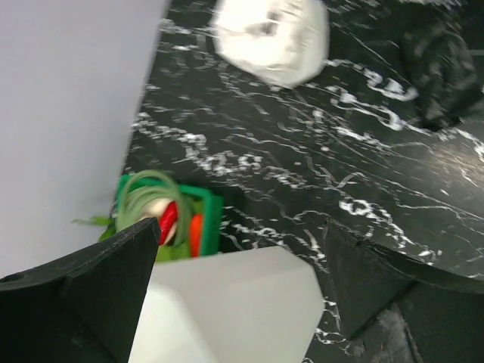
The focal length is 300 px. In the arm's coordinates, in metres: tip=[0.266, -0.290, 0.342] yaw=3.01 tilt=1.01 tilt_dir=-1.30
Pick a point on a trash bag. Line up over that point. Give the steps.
Trash bag: pixel (437, 58)
Where the gripper would land: (359, 204)
Offset right in the picture ≈ 0.096 m
Offset up in the picture ≈ 0.175 m
Picture right, in the arm's axes = (cos(yaw), sin(yaw)) = (cos(3.01), sin(3.01)) = (-0.991, 0.131)
Picture up, in the arm's axes = (-sin(yaw), cos(yaw)) = (-0.131, -0.991)
Move = offset right × picture right + offset up × picture up = 0.096 × (-0.991, 0.131) + 0.175 × (-0.131, -0.991) = (-0.118, -0.161) m
New position = tip + move = (0.266, -0.290) + (-0.118, -0.161) = (0.148, -0.451) m
Distance to move = √((-0.118)² + (-0.161)²) = 0.200 m
Lined up already (within 0.02 m)? 0.200 ≥ 0.02, so no
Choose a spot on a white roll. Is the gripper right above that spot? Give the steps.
White roll: pixel (276, 39)
Where the gripper would land: (359, 204)
Offset right in the picture ≈ -0.085 m
Offset up in the picture ≈ 0.219 m
Picture right, in the arm's axes = (cos(yaw), sin(yaw)) = (cos(3.01), sin(3.01)) = (-0.991, 0.131)
Picture up, in the arm's axes = (-sin(yaw), cos(yaw)) = (-0.131, -0.991)
Move = offset right × picture right + offset up × picture up = -0.085 × (-0.991, 0.131) + 0.219 × (-0.131, -0.991) = (0.056, -0.228) m
New position = tip + move = (0.266, -0.290) + (0.056, -0.228) = (0.322, -0.518) m
Distance to move = √(0.056² + (-0.228)²) = 0.235 m
Lined up (within 0.02 m)? 0.235 ≥ 0.02, so no
